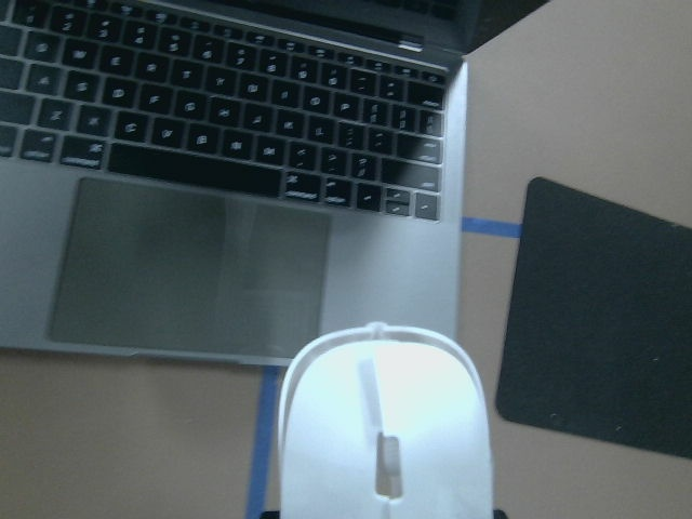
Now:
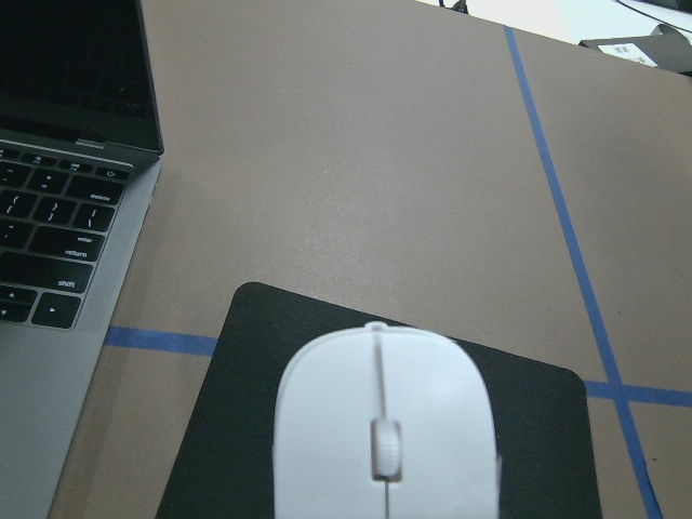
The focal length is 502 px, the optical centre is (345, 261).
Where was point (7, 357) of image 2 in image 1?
[406, 243]
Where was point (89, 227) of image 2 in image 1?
[430, 133]
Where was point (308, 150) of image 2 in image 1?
[570, 41]
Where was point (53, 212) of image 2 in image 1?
[404, 119]
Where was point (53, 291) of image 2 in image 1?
[420, 191]
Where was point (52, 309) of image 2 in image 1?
[424, 206]
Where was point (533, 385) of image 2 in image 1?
out of view
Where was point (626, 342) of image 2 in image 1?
out of view
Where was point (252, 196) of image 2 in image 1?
[532, 94]
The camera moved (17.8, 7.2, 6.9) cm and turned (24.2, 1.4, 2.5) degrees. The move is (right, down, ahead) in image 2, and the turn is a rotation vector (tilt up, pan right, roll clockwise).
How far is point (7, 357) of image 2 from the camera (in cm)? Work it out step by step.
Match in image 1: (406, 243)
Lens distortion: small
With the camera's turn undone = (406, 243) rotated by (-24.2, -1.4, -2.5) degrees = (402, 462)
Parallax in x = 402 − 7 = 395 px
Pixels from centre = 402 − 345 = 57 px
Depth = (focal length × move right − pixels from centre × move ahead) ÷ parallax = (502 × 17.8 − 57 × 6.9) ÷ 395 = (8935.6 − 393.3) ÷ 395 = 8542.3 ÷ 395 = 21.6 cm
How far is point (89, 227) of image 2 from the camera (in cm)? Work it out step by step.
Match in image 1: (430, 133)
Lens distortion: small
With the camera's turn undone = (430, 133) rotated by (-24.2, -1.4, -2.5) degrees = (415, 345)
Parallax in x = 415 − 89 = 326 px
Pixels from centre = 415 − 345 = 70 px
Depth = (focal length × move right − pixels from centre × move ahead) ÷ parallax = (502 × 17.8 − 70 × 6.9) ÷ 326 = (8935.6 − 483) ÷ 326 = 8452.6 ÷ 326 = 25.9 cm
